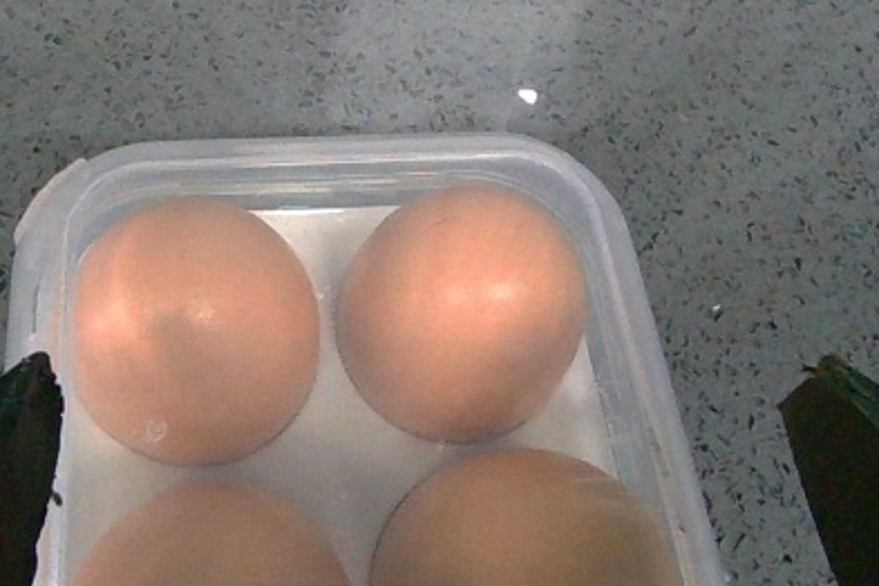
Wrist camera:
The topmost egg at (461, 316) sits 4.0 cm from the gripper's fingertips.
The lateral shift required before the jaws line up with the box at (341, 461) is 0.9 cm left.
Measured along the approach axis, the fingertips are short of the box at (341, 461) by 3.2 cm.
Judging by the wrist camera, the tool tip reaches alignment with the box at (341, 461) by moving down.
